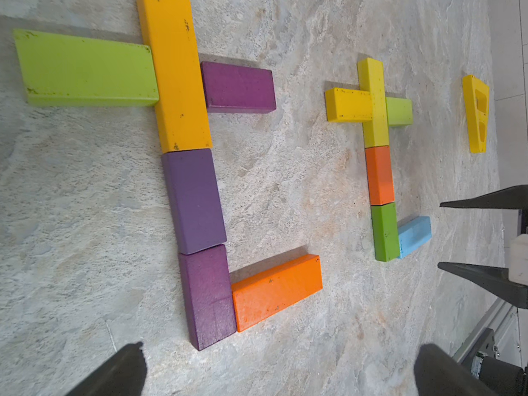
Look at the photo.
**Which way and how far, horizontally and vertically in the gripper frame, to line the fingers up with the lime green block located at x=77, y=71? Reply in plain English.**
To center the lime green block located at x=77, y=71 on the tool axis, the gripper moves 0.10 m to the left and 0.07 m up.

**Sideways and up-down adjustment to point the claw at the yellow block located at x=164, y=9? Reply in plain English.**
Jog 0.07 m to the left and 0.10 m up.

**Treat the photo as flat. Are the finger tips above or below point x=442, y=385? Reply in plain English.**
In the photo, the finger tips are above point x=442, y=385.

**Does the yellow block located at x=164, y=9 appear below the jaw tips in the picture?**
No.

